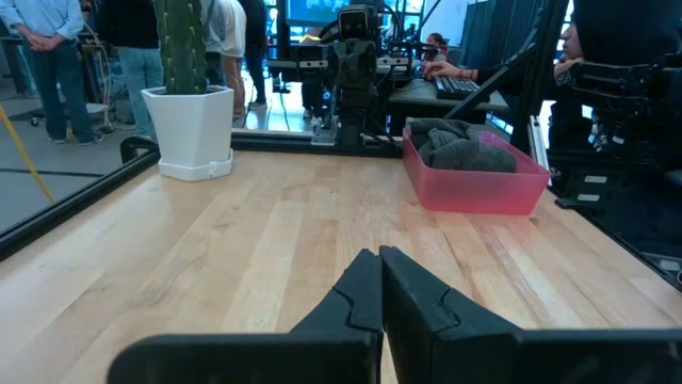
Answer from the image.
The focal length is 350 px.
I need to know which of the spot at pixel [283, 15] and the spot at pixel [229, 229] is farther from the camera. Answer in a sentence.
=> Comparing the spot at pixel [283, 15] with the spot at pixel [229, 229], the object at greater depth is the spot at pixel [283, 15].
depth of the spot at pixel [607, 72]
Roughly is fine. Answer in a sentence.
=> The spot at pixel [607, 72] has a depth from the camera of 71 centimeters.
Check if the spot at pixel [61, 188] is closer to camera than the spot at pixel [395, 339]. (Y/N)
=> N
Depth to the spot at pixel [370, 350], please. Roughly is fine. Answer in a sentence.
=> Measured from the camera, the spot at pixel [370, 350] is 4 centimeters away.
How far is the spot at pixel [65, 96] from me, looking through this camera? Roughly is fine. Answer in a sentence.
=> As far as I can tell, the spot at pixel [65, 96] is 279 centimeters from the camera.
